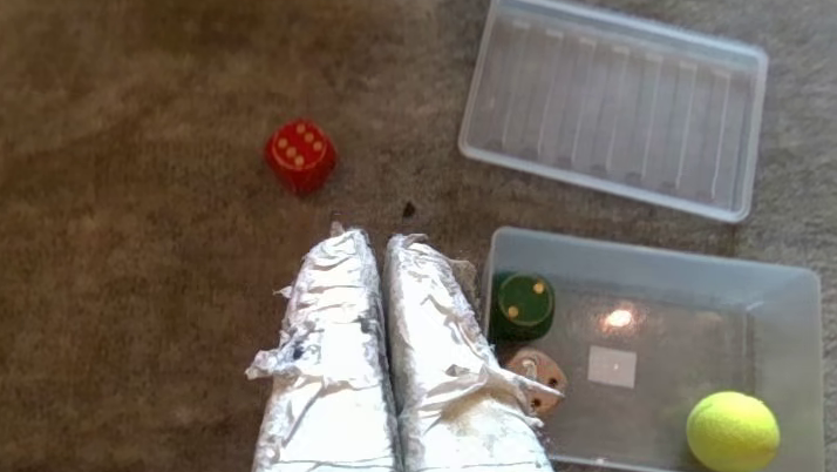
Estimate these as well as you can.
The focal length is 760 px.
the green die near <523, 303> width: 5 cm
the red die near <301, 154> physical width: 6 cm
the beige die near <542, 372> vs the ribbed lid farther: The ribbed lid
